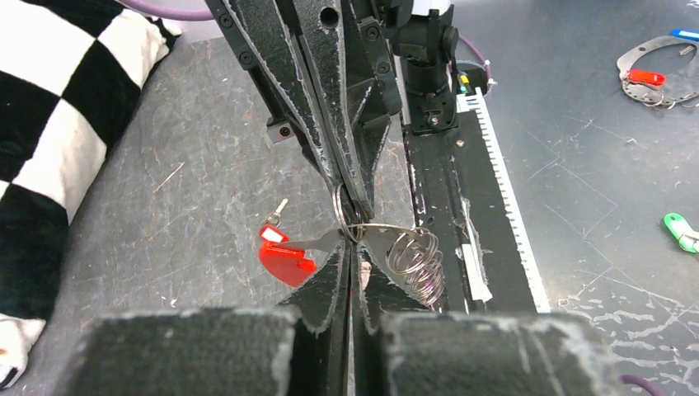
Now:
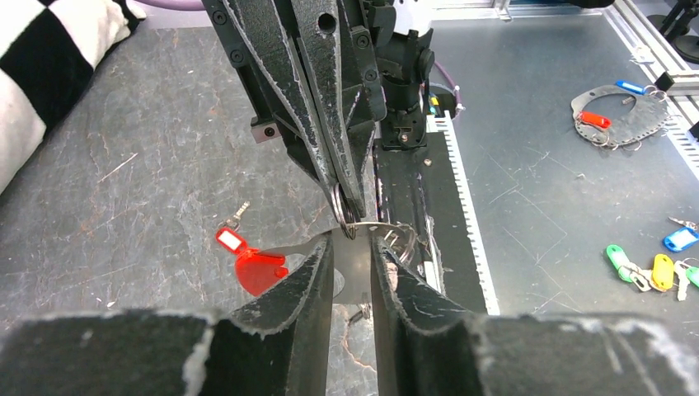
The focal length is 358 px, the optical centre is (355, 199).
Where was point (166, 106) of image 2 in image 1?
[206, 115]
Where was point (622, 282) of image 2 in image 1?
[685, 253]
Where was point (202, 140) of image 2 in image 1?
[240, 144]
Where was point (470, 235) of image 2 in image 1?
[509, 214]
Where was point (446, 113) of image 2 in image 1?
[477, 90]
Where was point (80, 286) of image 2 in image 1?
[147, 287]
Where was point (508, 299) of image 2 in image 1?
[553, 278]
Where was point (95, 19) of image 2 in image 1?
[137, 42]
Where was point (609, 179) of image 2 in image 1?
[665, 141]
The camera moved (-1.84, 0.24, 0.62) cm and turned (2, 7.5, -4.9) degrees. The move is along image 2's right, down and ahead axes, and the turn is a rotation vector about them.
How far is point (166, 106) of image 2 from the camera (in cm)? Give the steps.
In image 1: (206, 115)
Lens distortion: small
Without the rotation = (206, 115) rotated by (-2, -7.5, 4.9) degrees = (157, 108)
Disparity in x = 157 - 166 = -9 px, too small to triangulate
Depth by eye ~ 61.0 cm
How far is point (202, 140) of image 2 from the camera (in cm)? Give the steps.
In image 1: (240, 144)
Lens distortion: small
Without the rotation = (240, 144) rotated by (-2, -7.5, 4.9) degrees = (192, 142)
Disparity in x = 192 - 202 = -10 px
Pixels from centre = 192 - 355 = -163 px
Depth = (focal length * move right - pixels from centre * move ahead) / disparity = (358 * (-1.84) - (-163) * 0.62) / (-10) = (-658.72 - (-101.06)) / (-10) = -557.66 / (-10) = 55.8 cm
